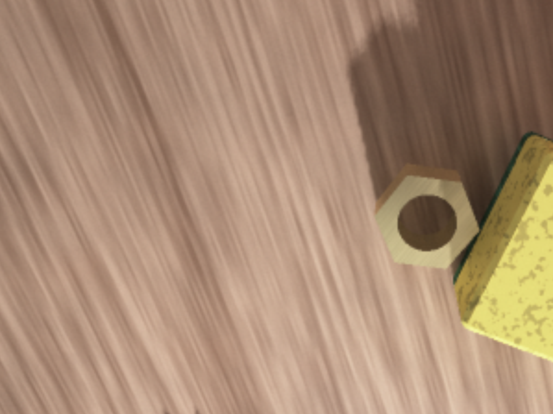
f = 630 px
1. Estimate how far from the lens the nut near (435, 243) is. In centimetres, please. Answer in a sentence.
The distance from the camera to the nut near (435, 243) comes out to 21.9 centimeters.
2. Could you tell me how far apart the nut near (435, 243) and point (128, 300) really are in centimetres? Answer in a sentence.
A straight line from the nut near (435, 243) to point (128, 300) would be 12.3 centimeters long.
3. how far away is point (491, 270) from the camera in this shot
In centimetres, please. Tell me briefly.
In camera coordinates, point (491, 270) has a depth of 19.1 centimeters.
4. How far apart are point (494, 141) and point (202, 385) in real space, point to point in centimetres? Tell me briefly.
The distance of point (494, 141) from point (202, 385) is about 15.4 centimeters.
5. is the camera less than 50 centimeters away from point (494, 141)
Yes.
